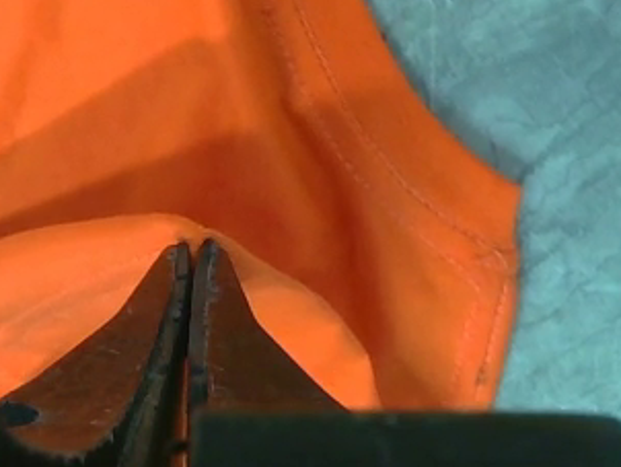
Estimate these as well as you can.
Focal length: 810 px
Checking: how far is the surface at (451, 398) from the surface at (496, 297)? Reply in plain English.
Answer: Somewhere around 3.9 cm.
Tell me how far into the scene the surface at (451, 398) sits, measured from the camera. Reply in plain English.
Answer: Estimated at 25.8 cm.
What's the 3D distance the surface at (15, 105) to the surface at (208, 142)? Reply in plain English.
Answer: Around 6.4 cm.
Tell me which of the surface at (198, 369) and the surface at (496, 297) is more distant from the lens. Reply in plain English.
Answer: The surface at (496, 297) lies farther out.
